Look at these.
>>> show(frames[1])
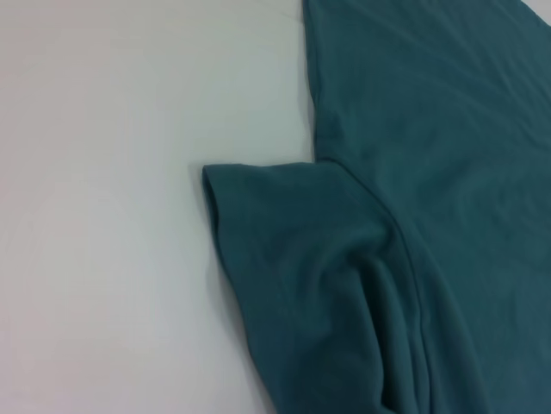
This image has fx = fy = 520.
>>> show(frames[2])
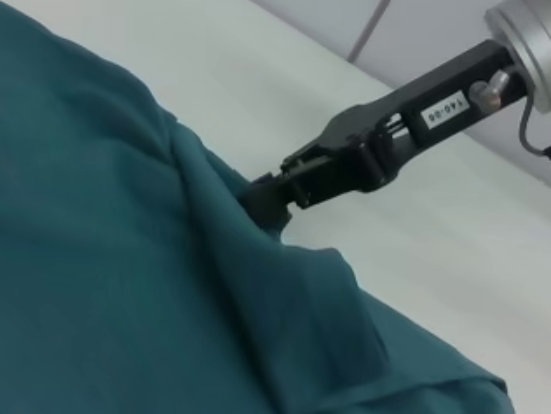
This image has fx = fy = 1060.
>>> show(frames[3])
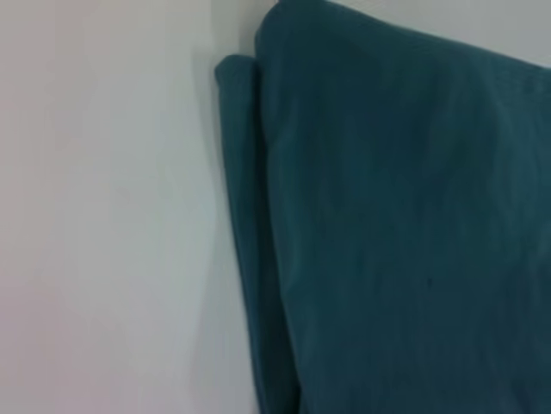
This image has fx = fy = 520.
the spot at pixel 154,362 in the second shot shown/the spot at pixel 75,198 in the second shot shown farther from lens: spot at pixel 75,198 in the second shot shown
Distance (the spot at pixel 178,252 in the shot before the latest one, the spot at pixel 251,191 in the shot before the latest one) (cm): 5.9
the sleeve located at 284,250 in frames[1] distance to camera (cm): 24.4
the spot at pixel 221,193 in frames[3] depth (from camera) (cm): 22.1
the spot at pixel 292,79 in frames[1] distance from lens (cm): 32.2
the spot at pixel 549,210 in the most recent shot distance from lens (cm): 29.3
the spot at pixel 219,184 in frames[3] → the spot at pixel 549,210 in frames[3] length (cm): 19.0
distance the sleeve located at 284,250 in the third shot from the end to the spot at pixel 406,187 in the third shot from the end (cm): 11.6
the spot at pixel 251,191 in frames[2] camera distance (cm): 50.8
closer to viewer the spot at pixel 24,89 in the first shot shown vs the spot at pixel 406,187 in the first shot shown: spot at pixel 24,89 in the first shot shown
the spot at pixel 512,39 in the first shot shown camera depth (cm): 58.2
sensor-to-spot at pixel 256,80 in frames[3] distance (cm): 24.2
